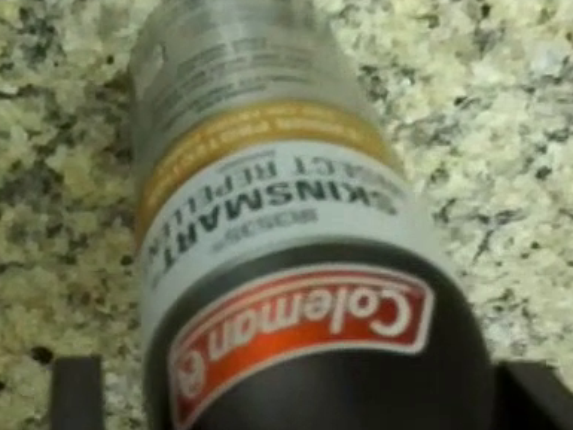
Taking the point at column 407, row 323 as the closer one, how much farther is the point at column 346, row 66? Answer: 0.080m.
Is the point at column 439, row 369 more distant from the camera than 0.06m? (Y/N) Answer: Y.
the depth at the point at column 307, row 375? Answer: 0.138m.
